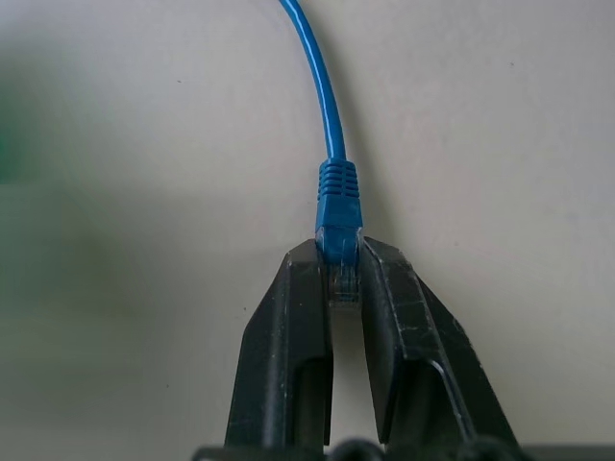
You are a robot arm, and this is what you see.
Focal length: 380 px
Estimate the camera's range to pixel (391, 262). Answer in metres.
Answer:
0.079 metres.
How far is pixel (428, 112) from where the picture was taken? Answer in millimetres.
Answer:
122 millimetres.
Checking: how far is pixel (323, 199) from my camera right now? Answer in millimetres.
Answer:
97 millimetres.
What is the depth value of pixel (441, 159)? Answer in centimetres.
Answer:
11.8 centimetres.
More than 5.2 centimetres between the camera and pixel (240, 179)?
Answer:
Yes.
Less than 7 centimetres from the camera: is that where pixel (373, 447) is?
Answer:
Yes.
